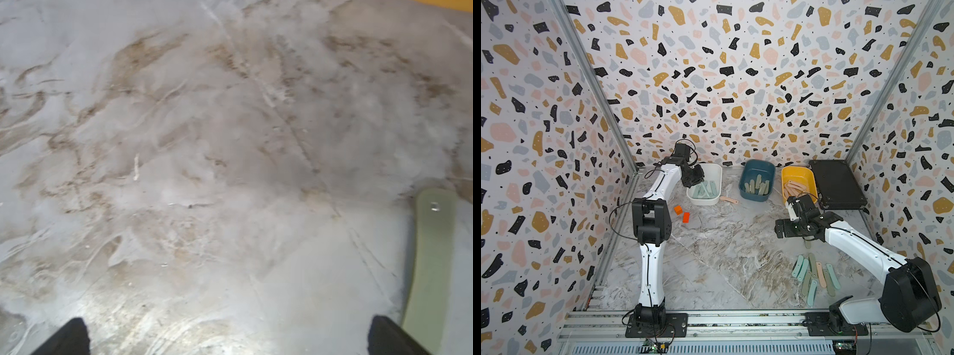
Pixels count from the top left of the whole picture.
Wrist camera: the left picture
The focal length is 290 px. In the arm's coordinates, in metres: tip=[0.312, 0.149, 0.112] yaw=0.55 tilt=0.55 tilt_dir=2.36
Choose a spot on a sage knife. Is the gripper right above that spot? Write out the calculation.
Sage knife: at (432, 260)
Spot straight below the gripper: (252, 261)
Error right in the picture: about 0.107 m
Error up in the picture: about 0.007 m
Picture right, in the arm's axes = (cos(yaw), sin(yaw)) = (cos(0.55), sin(0.55)) = (0.853, 0.523)
Picture up, in the arm's axes = (-sin(yaw), cos(yaw)) = (-0.523, 0.853)
Move = error right * picture right + error up * picture up = 0.107 * (0.853, 0.523) + 0.007 * (-0.523, 0.853) = (0.088, 0.062) m
New position = tip + move = (0.312, 0.149) + (0.088, 0.062) = (0.400, 0.211) m
Distance to move = sqrt(0.088^2 + 0.062^2) = 0.108 m
Lined up (within 0.02 m)? 0.108 >= 0.02, so no
